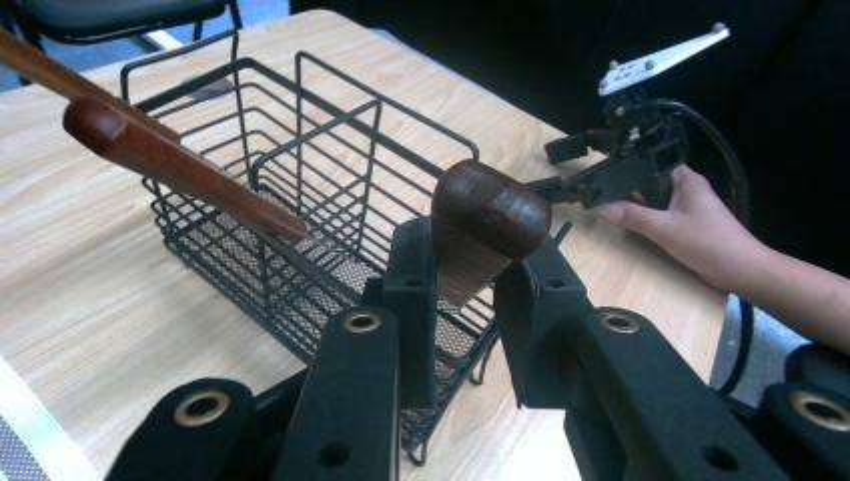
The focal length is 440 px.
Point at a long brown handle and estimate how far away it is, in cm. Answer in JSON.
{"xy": [119, 139], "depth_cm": 9.3}
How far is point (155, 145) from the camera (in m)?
0.10
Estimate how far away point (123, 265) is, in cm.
28.9
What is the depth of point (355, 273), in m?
0.32
